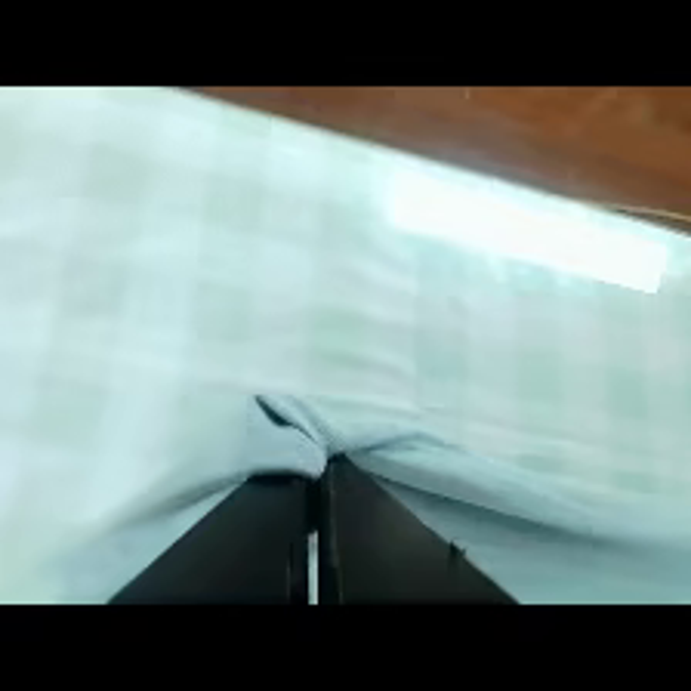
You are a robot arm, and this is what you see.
Which lies at a shorter distance from the camera: the point at <161, 226> or the point at <621, 424>?
The point at <161, 226>
Judging from the image, how far is the point at <211, 269> from the point at <646, 479>? A rough figure will do.
0.35 metres
Distance, the point at <192, 260> to the point at <72, 239>? A rough figure will do.
0.07 metres
Measure how far the point at <621, 424> and the point at <100, 510> are from each other. A rough figure will do.
0.37 metres
Given the point at <646, 479> and the point at <100, 510>, return the one farther from the camera.
The point at <646, 479>
Distance of the point at <211, 269> from the lens? A rough figure will do.
0.47 metres
Would you say the point at <192, 260> lies more than 0.3 metres from where the camera is? Reply YES or NO.
YES
How far is the point at <72, 239> from me, looking through this camera? A rough figure will do.
0.45 metres
